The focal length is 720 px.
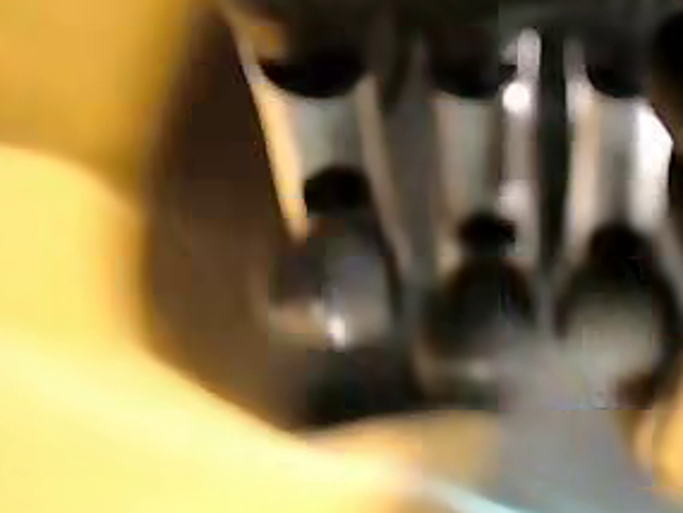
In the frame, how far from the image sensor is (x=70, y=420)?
5.86 inches

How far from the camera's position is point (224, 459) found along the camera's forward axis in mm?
180

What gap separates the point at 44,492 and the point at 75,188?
56mm

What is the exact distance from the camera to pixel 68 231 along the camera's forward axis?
0.148m

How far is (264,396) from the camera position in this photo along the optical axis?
7.02 inches

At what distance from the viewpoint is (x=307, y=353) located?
0.121m

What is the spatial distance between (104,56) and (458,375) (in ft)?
0.288

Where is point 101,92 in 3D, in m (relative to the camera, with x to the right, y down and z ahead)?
(-0.040, -0.027, 0.150)

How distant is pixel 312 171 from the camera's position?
0.310 ft

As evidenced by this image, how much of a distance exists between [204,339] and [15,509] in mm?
48

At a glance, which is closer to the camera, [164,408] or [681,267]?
[681,267]

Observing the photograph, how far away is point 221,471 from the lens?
180 mm

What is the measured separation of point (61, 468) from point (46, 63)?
7.1 cm

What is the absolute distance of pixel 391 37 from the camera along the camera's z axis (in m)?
0.088

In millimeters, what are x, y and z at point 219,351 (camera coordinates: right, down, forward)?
(-26, 21, 170)

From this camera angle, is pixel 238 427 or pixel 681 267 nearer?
pixel 681 267

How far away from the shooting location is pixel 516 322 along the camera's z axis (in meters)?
0.097

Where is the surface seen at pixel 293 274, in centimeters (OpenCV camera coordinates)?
(-0.6, 0.2, 10.0)

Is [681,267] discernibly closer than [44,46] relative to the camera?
Yes

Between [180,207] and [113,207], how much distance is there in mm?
13
